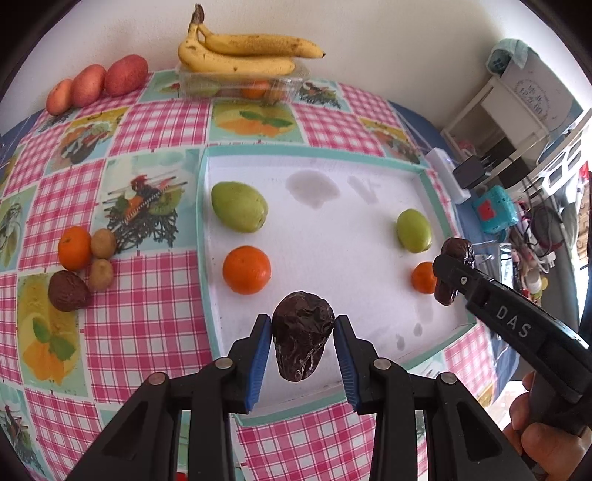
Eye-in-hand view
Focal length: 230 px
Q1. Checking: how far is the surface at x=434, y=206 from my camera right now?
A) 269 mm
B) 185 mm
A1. A

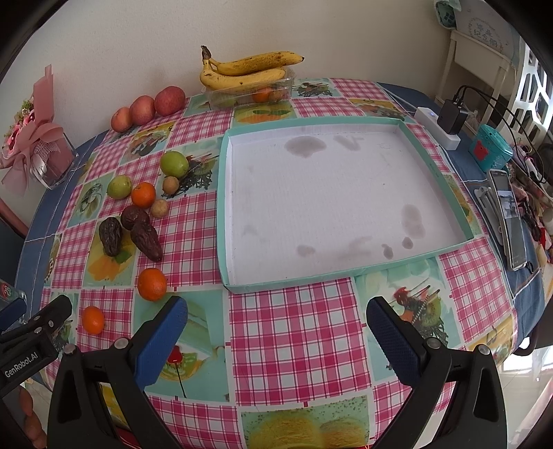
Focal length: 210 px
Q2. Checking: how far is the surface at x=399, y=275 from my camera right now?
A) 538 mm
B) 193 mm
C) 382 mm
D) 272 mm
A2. B

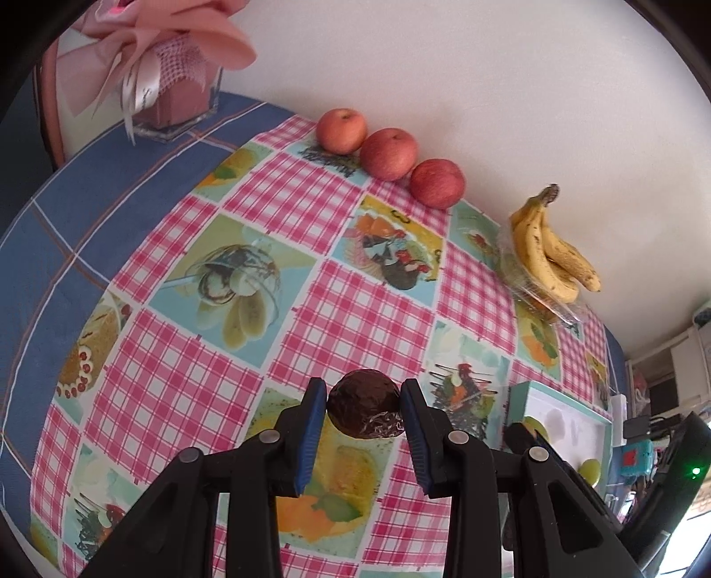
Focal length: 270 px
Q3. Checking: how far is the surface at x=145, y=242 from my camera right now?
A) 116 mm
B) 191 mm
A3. B

